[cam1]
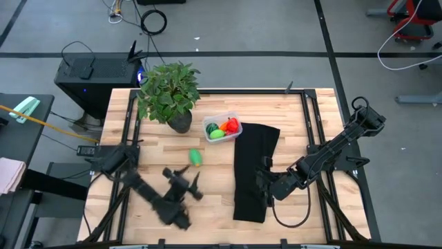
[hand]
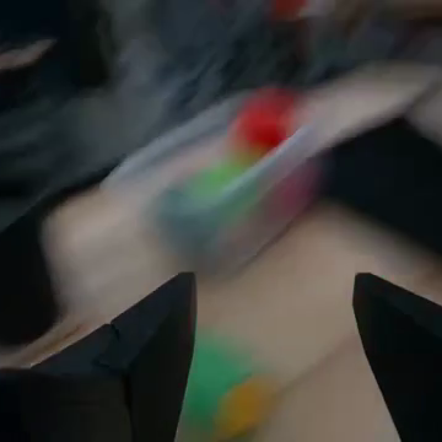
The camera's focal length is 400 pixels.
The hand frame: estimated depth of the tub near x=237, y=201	30.0 centimeters
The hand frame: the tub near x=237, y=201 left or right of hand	left
